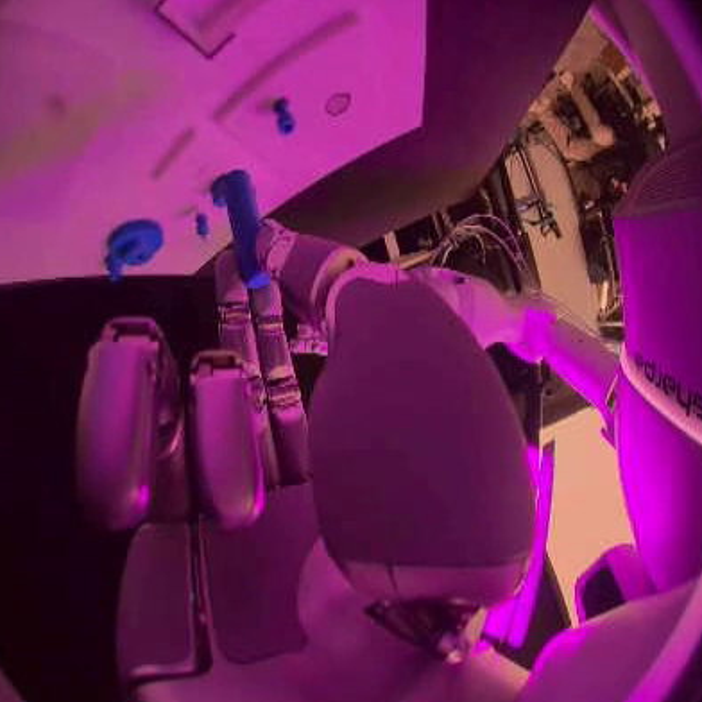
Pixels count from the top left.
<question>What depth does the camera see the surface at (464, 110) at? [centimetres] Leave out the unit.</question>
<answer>22.9</answer>
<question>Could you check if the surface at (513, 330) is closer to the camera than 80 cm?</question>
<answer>Yes.</answer>
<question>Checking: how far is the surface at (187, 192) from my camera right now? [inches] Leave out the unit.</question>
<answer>6.9</answer>
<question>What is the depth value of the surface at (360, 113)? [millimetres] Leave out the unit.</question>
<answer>189</answer>
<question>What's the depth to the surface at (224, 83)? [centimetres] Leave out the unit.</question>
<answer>10.4</answer>
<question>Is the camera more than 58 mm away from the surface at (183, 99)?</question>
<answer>Yes.</answer>
